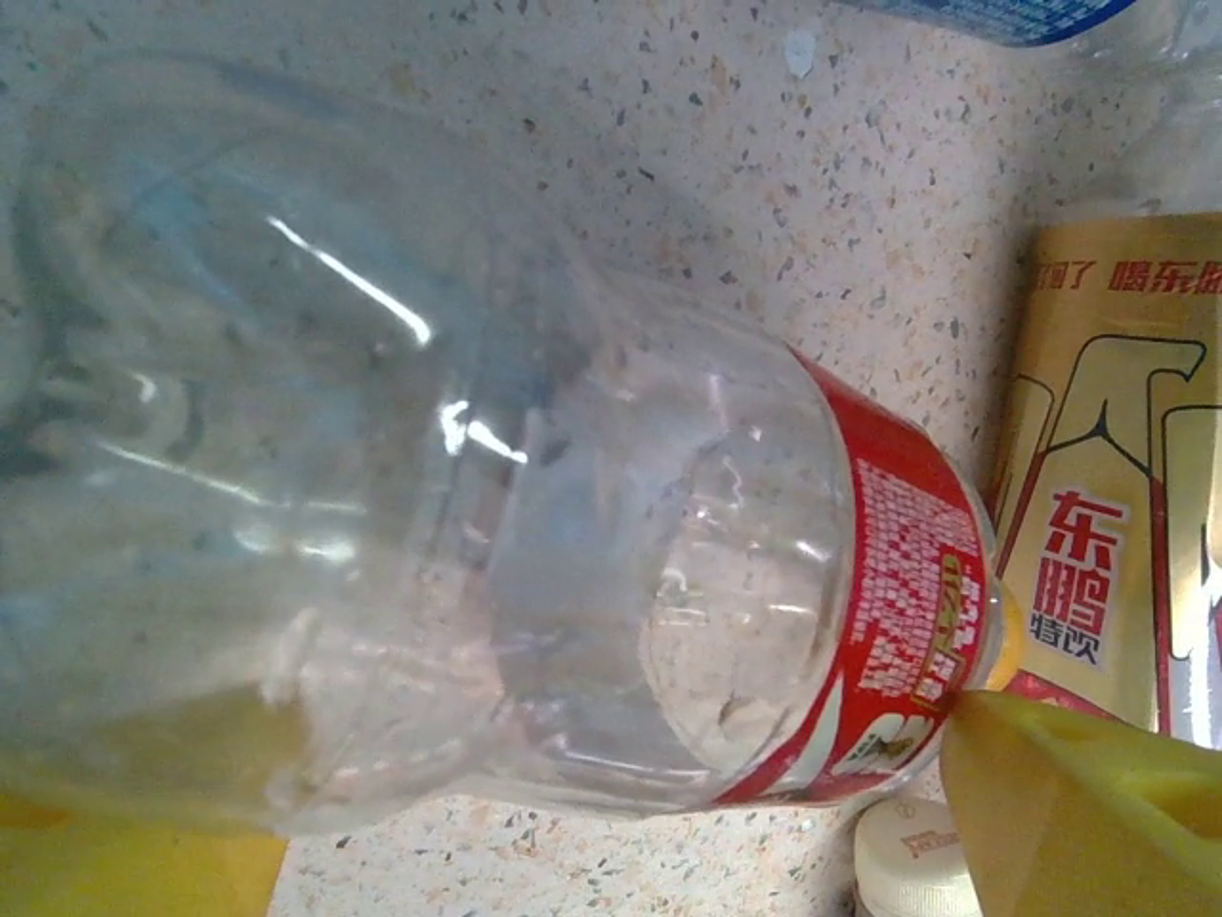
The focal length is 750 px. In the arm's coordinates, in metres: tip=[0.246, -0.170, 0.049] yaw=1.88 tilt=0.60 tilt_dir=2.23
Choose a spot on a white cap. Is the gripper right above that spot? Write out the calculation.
White cap: at (907, 860)
Going straight down, the gripper lands at: (620, 730)
Offset right in the image: about 0.093 m
Offset up in the image: about -0.083 m
Image right, in the arm's axes = (cos(yaw), sin(yaw)) = (cos(1.88), sin(1.88)) = (-0.304, 0.953)
Image up, in the arm's axes = (-sin(yaw), cos(yaw)) = (-0.953, -0.304)
Move = offset right * image right + offset up * image up = 0.093 * (-0.304, 0.953) + (-0.083) * (-0.953, -0.304) = (0.051, 0.114) m
Target = tip + move = (0.246, -0.170) + (0.051, 0.114) = (0.297, -0.056) m
Length of the move = sqrt(0.051^2 + 0.114^2) = 0.125 m
Lined up (within 0.02 m)? 0.125 >= 0.02, so no
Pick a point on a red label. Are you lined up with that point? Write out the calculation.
Red label: at (913, 574)
Going straight down, the gripper lands at: (620, 730)
Offset right in the image: about 0.030 m
Offset up in the image: about 0.021 m
Image right, in the arm's axes = (cos(yaw), sin(yaw)) = (cos(1.88), sin(1.88)) = (-0.304, 0.953)
Image up, in the arm's axes = (-sin(yaw), cos(yaw)) = (-0.953, -0.304)
Move = offset right * image right + offset up * image up = 0.030 * (-0.304, 0.953) + 0.021 * (-0.953, -0.304) = (-0.029, 0.022) m
Target = tip + move = (0.246, -0.170) + (-0.029, 0.022) = (0.217, -0.148) m
Length of the move = sqrt((-0.029)^2 + 0.022^2) = 0.036 m
Lined up (within 0.02 m)? 0.036 >= 0.02, so no
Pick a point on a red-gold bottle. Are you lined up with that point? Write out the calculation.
Red-gold bottle: at (1098, 554)
Going straight down, the gripper lands at: (620, 730)
Offset right in the image: about 0.118 m
Offset up in the image: about -0.003 m
Image right, in the arm's axes = (cos(yaw), sin(yaw)) = (cos(1.88), sin(1.88)) = (-0.304, 0.953)
Image up, in the arm's axes = (-sin(yaw), cos(yaw)) = (-0.953, -0.304)
Move = offset right * image right + offset up * image up = 0.118 * (-0.304, 0.953) + (-0.003) * (-0.953, -0.304) = (-0.033, 0.113) m
Target = tip + move = (0.246, -0.170) + (-0.033, 0.113) = (0.213, -0.057) m
Length of the move = sqrt((-0.033)^2 + 0.113^2) = 0.118 m
Lined up (within 0.02 m)? 0.118 >= 0.02, so no
